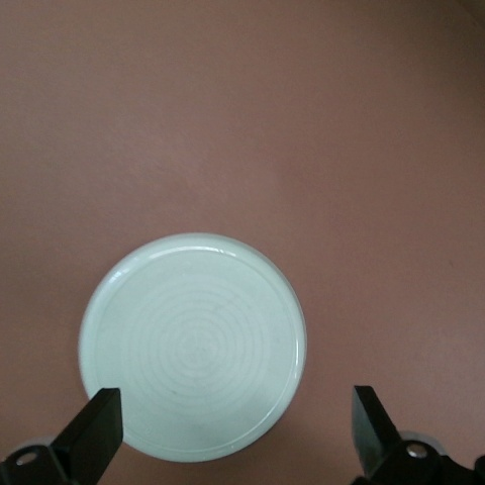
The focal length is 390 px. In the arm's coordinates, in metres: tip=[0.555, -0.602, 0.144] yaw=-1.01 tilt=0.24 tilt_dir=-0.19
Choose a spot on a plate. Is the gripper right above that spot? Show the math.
Plate: pixel (194, 327)
Where the gripper would land: (219, 343)
Error right in the image ≈ -0.019 m
Error up in the image ≈ 0.012 m
Image right, in the arm's axes = (cos(yaw), sin(yaw)) = (cos(-1.01), sin(-1.01)) = (0.532, -0.847)
Image up, in the arm's axes = (-sin(yaw), cos(yaw)) = (0.847, 0.532)
Move = error right × image right + error up × image up = -0.019 × (0.532, -0.847) + 0.012 × (0.847, 0.532) = (0.000, 0.022) m
Goal = tip + move = (0.555, -0.602) + (0.000, 0.022) = (0.555, -0.580) m
Distance to move = √(0.000² + 0.022²) = 0.022 m
Lined up (within 0.02 m)? 0.022 ≥ 0.02, so no
